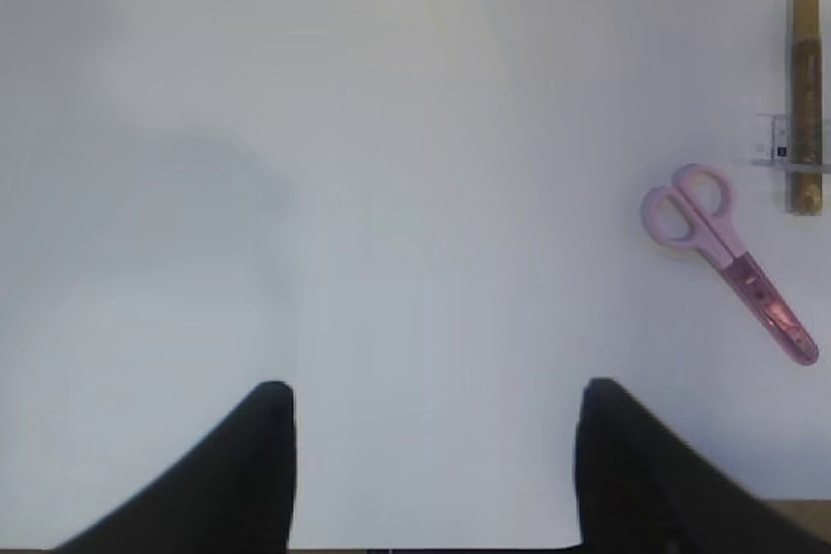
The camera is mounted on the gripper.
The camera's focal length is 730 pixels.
would sliding the gripper to the right take it further from the pink scissors? -> no
Is 6.1 inches forward too short, in the sense that the gripper's fingertips would stop short of the pink scissors? -> yes
